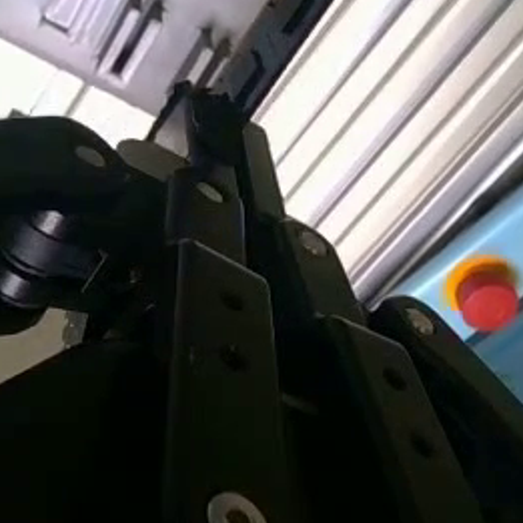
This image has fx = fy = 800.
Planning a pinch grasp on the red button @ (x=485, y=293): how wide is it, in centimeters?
2.8 centimeters
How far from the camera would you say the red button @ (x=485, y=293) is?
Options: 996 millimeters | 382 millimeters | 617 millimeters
382 millimeters
